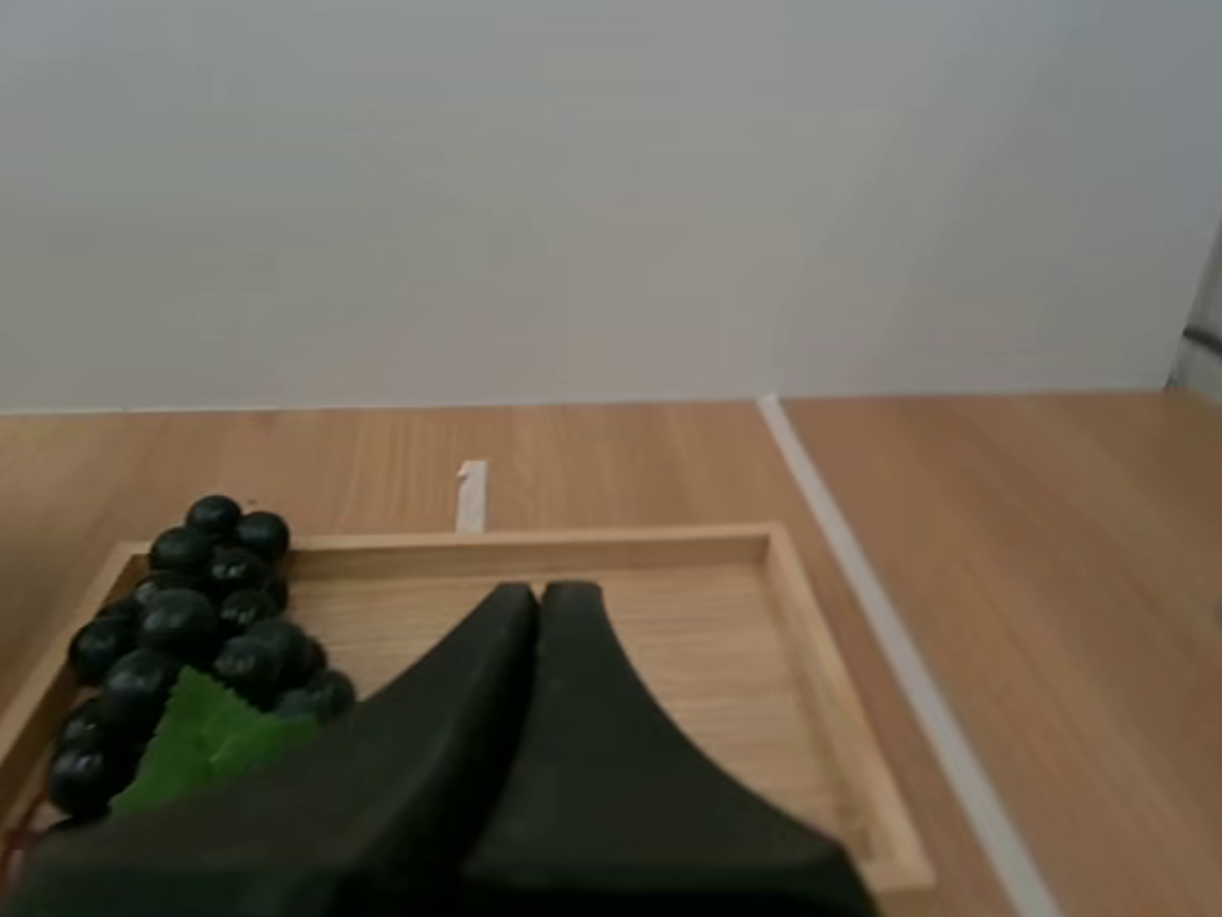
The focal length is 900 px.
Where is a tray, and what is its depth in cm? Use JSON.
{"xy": [716, 617], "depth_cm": 34.3}
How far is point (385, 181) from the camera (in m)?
0.45
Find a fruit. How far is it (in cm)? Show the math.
Position in the image: (181, 552)
Endpoints: (153, 542), (210, 561)
Span in pixels = √((210 - 153)² + (561 - 542)²) = 60 px
Real span ≈ 2.1 cm
Depth = focal length × real span / span in pixels = 900 × 2.1 / 60 = 31.5 cm
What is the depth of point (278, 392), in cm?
48.9
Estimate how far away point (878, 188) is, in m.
0.48
